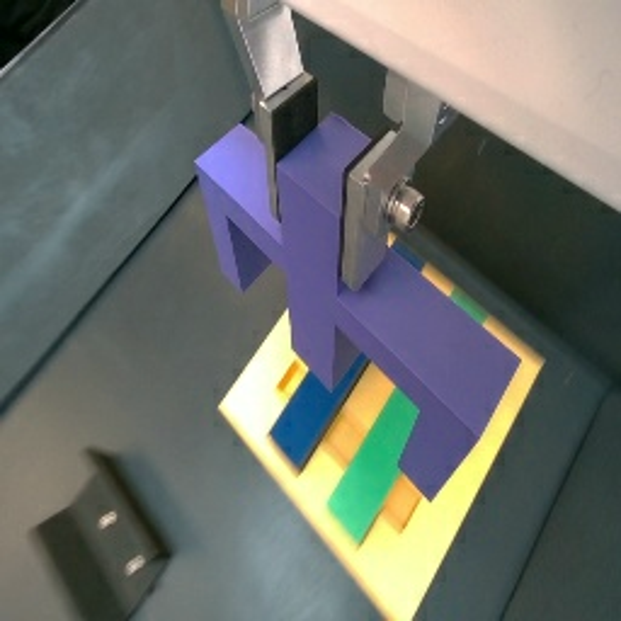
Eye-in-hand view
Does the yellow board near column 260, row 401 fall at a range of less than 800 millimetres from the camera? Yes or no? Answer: Yes.
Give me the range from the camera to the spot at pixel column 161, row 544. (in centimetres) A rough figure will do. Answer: It's 39 centimetres away.
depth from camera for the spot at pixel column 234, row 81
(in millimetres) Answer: The camera is 562 millimetres from the spot at pixel column 234, row 81.
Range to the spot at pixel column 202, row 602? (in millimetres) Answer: I'd estimate 388 millimetres.
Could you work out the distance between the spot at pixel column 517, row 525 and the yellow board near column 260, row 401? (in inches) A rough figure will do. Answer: They're about 11 inches apart.
